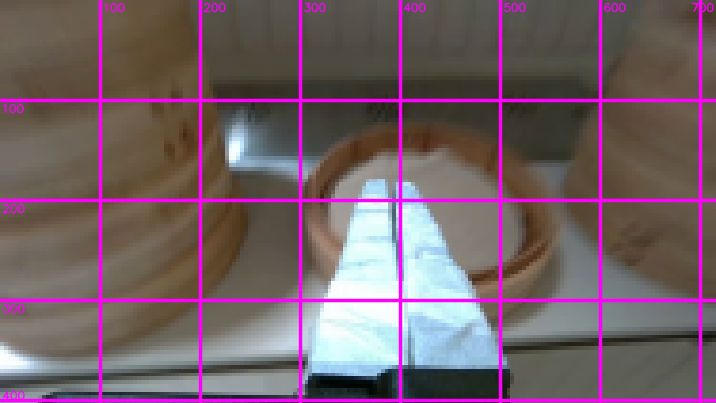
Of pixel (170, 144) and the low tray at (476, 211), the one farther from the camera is the low tray at (476, 211).
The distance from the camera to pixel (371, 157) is 50.5 cm.
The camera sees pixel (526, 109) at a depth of 71.1 cm.
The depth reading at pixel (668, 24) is 32.0 cm.
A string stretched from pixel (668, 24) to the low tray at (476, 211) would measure 24.2 cm.
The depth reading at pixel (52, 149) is 22.5 cm.
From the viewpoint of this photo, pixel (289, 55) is 83.8 cm away.
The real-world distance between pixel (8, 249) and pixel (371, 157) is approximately 37.8 cm.
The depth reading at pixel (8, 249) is 24.0 cm.
